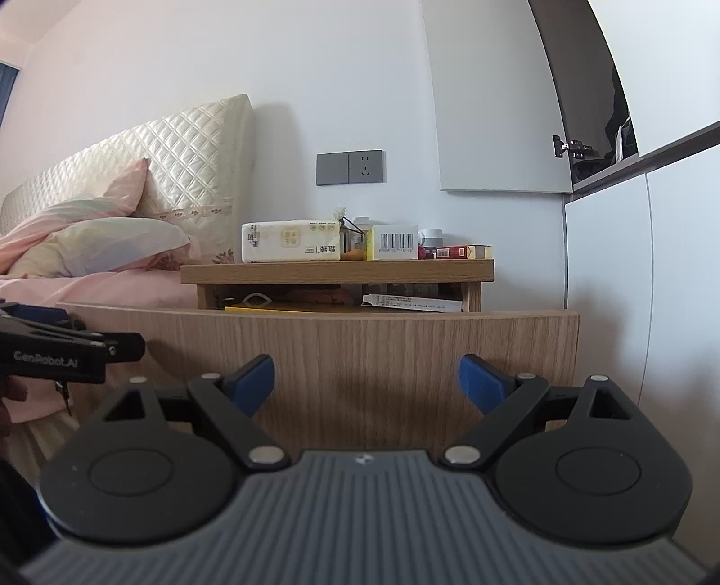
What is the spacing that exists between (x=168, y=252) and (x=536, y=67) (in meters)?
1.013

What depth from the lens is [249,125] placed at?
800mm

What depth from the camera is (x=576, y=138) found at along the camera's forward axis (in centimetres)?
67.5

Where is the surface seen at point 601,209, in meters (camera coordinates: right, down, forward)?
(0.467, -0.138, 0.533)

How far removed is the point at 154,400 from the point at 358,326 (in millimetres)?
85

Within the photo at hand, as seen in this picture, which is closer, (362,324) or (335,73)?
(362,324)

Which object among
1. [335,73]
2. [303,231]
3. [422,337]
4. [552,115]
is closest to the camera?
[422,337]

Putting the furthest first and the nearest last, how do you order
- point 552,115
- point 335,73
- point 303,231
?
point 335,73, point 552,115, point 303,231

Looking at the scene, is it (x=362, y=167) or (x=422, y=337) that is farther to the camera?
(x=362, y=167)

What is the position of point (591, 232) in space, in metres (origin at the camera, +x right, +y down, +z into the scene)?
(0.476, -0.098, 0.586)

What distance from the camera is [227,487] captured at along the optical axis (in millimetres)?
46

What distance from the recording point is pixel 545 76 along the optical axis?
0.675 m

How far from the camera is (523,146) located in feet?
2.315

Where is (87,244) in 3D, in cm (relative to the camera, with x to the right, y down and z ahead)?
(-47.1, -5.9, 41.9)

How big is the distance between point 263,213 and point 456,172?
0.499 meters

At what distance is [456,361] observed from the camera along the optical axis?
0.434 feet

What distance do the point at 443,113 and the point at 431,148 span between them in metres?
0.097

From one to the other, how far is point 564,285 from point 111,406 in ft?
2.864

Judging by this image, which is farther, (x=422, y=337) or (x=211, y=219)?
(x=211, y=219)

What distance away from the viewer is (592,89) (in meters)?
0.648

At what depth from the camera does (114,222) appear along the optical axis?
486 millimetres

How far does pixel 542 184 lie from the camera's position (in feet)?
2.309

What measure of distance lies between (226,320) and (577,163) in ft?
2.662
